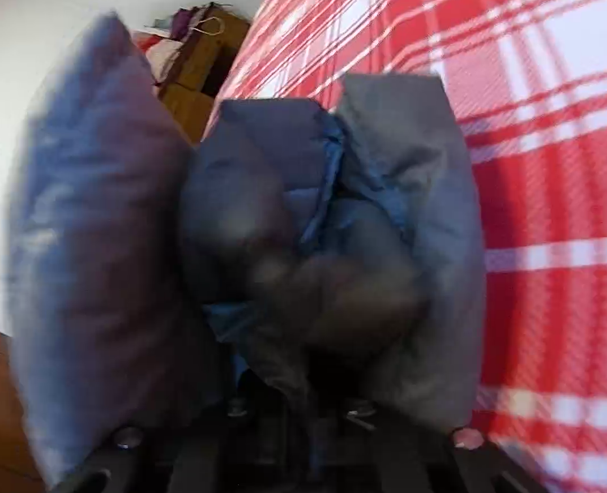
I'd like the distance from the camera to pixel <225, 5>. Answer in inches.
76
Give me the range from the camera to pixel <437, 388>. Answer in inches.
3
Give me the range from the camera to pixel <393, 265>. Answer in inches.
3
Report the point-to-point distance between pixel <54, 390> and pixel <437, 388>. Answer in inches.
4
